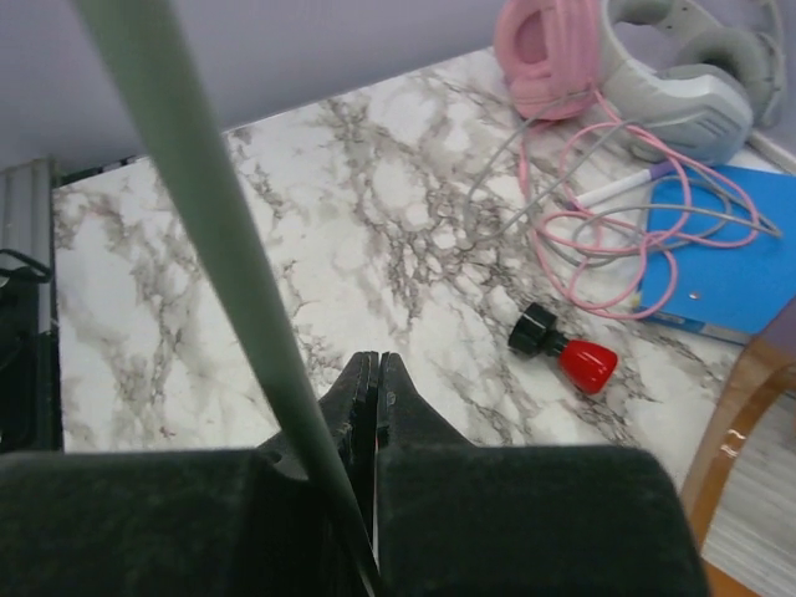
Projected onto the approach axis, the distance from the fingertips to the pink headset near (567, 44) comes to 376 millimetres.
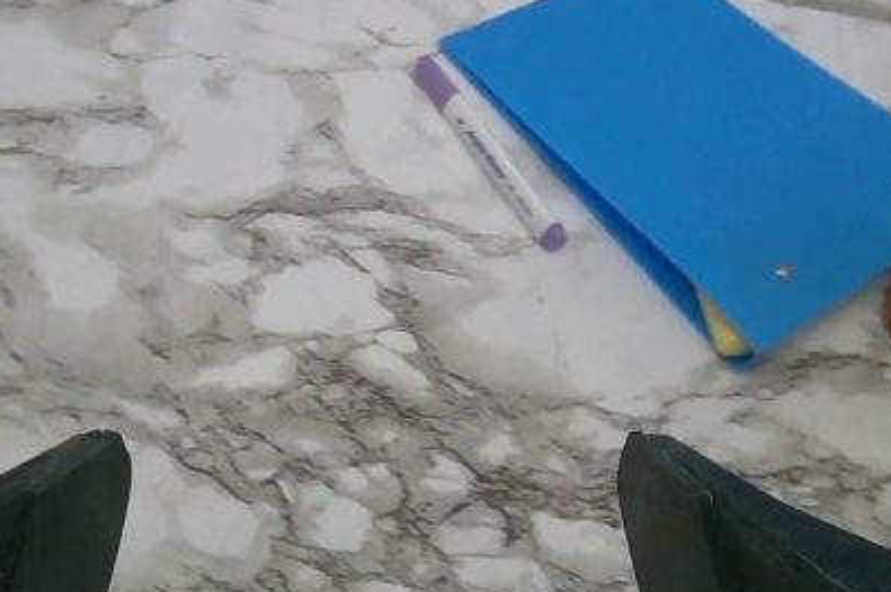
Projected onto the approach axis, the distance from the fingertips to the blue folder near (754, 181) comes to 237 millimetres.
